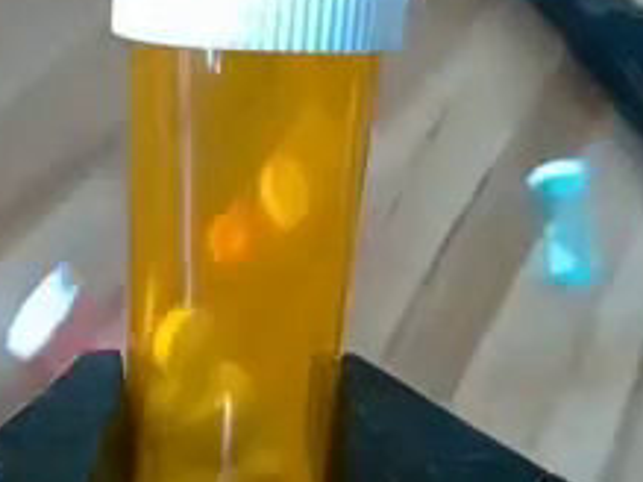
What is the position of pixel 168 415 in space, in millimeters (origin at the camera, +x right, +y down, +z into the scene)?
(-15, 18, 94)

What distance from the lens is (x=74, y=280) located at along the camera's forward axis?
0.332m

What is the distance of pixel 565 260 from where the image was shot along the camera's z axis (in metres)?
0.522

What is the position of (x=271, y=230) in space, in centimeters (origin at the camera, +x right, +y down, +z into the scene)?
(-0.5, -0.1, 9.0)

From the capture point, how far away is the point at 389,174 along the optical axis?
466 mm

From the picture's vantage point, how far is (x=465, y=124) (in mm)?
524

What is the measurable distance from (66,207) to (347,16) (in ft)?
0.892

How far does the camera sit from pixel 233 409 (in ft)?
0.307

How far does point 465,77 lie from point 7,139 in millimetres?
285

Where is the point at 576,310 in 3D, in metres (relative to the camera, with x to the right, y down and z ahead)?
(0.128, 0.036, 0.523)

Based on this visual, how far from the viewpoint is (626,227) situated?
58.8 cm

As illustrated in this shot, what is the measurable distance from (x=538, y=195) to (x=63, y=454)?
0.481 meters

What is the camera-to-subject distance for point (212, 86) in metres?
0.086

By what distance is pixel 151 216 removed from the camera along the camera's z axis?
3.60 inches

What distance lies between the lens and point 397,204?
0.462 meters

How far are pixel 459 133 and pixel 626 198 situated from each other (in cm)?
14.0
